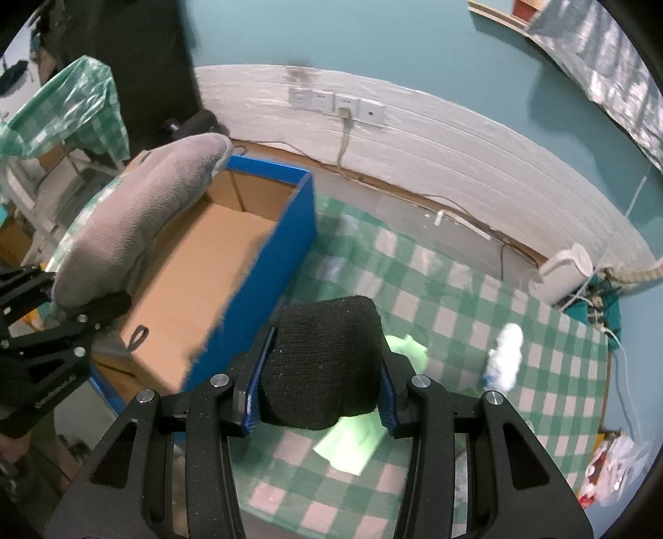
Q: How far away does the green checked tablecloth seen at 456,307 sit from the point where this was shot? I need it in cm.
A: 30.6 cm
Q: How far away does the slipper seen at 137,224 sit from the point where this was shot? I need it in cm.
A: 12.7 cm
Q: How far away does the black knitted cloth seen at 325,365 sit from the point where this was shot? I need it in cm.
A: 8.1 cm
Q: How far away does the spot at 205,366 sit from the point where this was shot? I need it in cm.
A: 17.6 cm
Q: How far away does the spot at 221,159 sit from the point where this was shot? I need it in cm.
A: 16.4 cm
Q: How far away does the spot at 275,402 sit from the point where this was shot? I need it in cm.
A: 7.6 cm
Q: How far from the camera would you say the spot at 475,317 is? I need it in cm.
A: 29.9 cm
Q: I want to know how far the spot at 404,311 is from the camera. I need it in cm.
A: 30.4 cm
